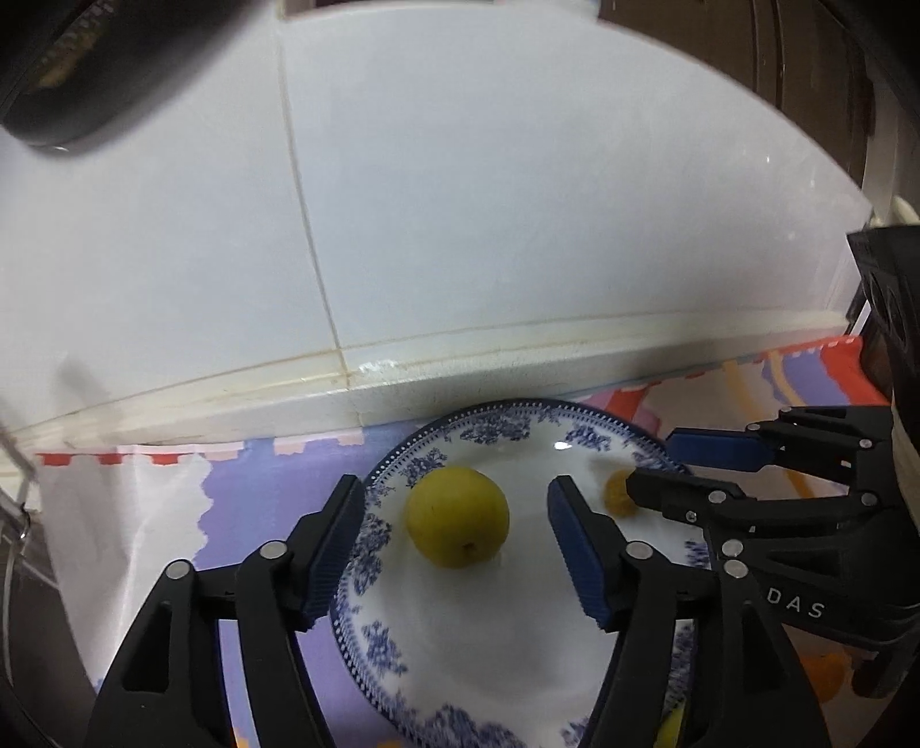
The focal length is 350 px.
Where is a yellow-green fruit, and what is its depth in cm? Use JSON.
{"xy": [455, 510], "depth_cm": 14.8}
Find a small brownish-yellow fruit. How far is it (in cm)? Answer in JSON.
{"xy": [618, 502], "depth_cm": 17.7}
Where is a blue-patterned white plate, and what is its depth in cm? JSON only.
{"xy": [490, 655], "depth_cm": 13.3}
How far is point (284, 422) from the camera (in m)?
0.211
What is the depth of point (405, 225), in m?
0.157
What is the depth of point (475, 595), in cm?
15.6
